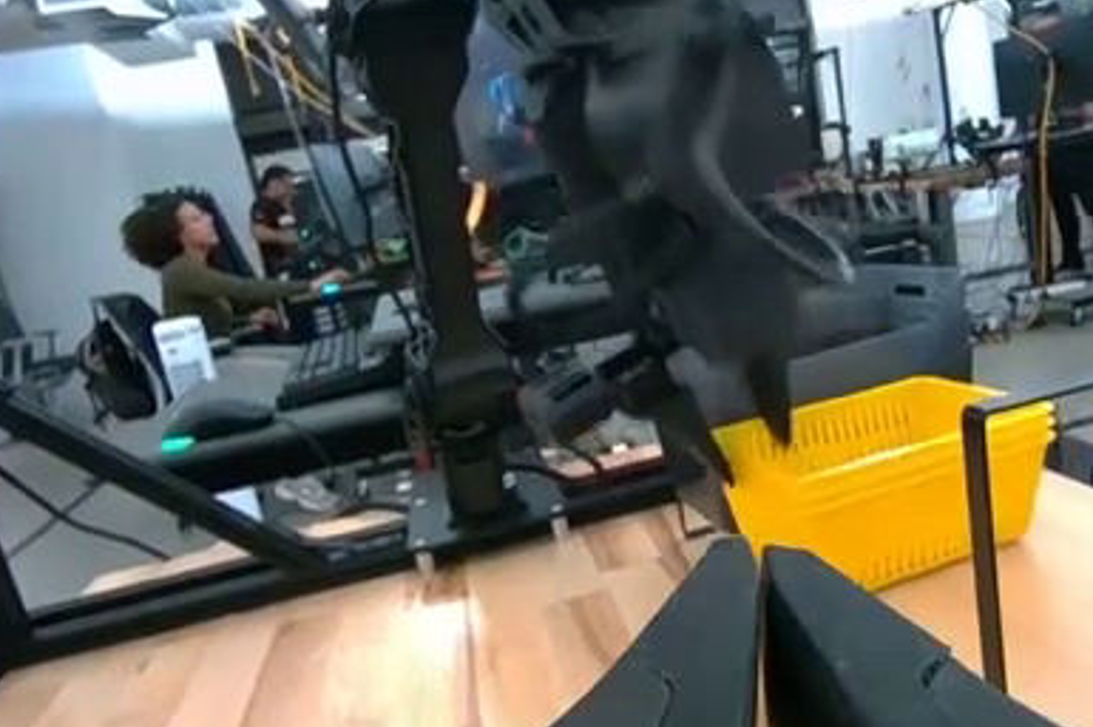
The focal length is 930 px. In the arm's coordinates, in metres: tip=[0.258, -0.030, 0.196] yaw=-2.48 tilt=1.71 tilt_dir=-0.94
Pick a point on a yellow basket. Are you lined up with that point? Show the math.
Yellow basket: pixel (850, 495)
Where the gripper would land if it went straight down: below the picture
Error right in the picture ≈ 0.055 m
Error up in the picture ≈ 0.318 m
Picture right, in the arm's axes = (cos(yaw), sin(yaw)) = (cos(-2.48), sin(-2.48)) = (-0.789, -0.614)
Picture up, in the arm's axes = (-sin(yaw), cos(yaw)) = (0.614, -0.789)
Move = error right × picture right + error up × picture up = 0.055 × (-0.789, -0.614) + 0.318 × (0.614, -0.789) = (0.152, -0.285) m
Target = tip + move = (0.258, -0.030) + (0.152, -0.285) = (0.410, -0.315) m
Distance to move = √(0.152² + (-0.285)²) = 0.323 m
Lined up (within 0.02 m)? 0.323 ≥ 0.02, so no
